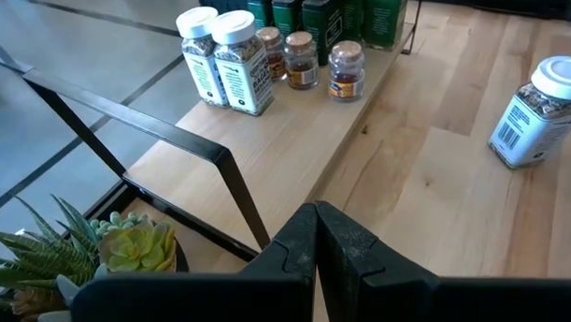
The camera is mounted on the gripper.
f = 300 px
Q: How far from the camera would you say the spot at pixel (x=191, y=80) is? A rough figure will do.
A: Roughly 201 centimetres.
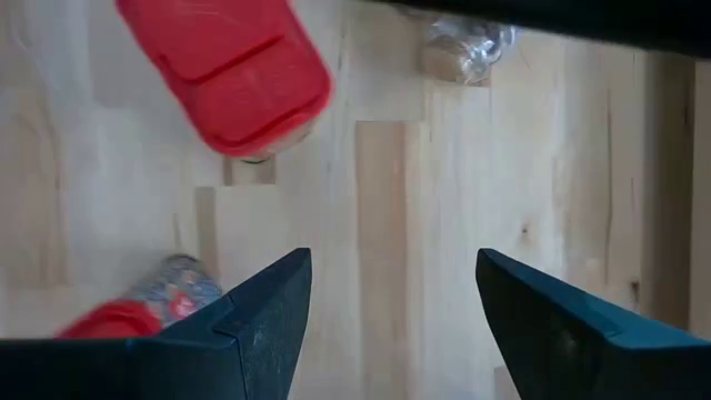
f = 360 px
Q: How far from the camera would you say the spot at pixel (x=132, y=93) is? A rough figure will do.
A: Roughly 18 centimetres.
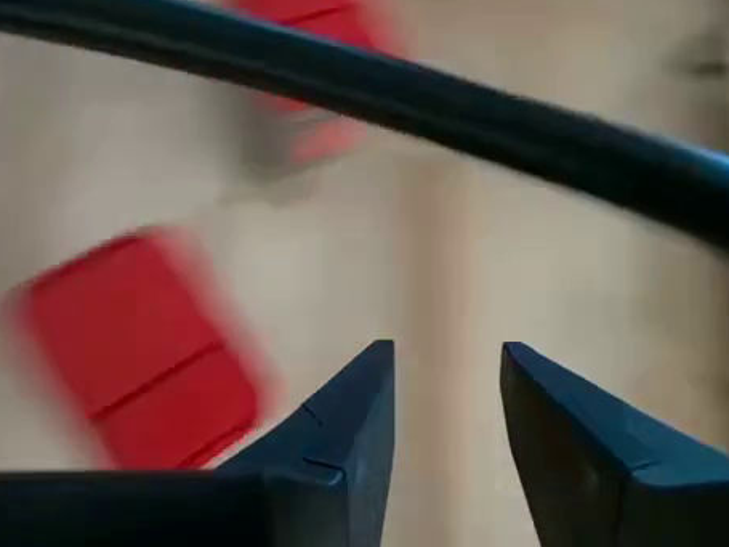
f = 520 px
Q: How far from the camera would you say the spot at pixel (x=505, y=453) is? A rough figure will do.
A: Roughly 25 centimetres.
